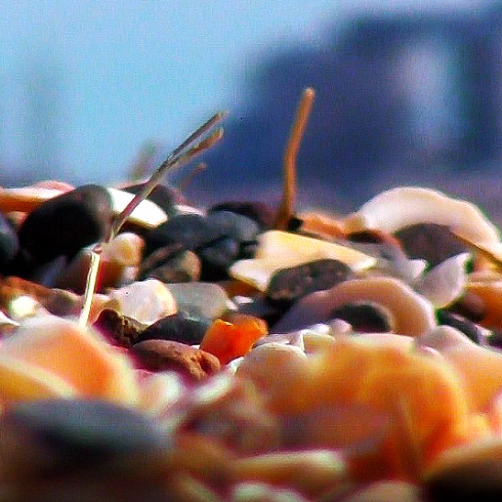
how long is the pebble seen at (84, 438)
(Unit: inches)
Answer:
~0.9 inches
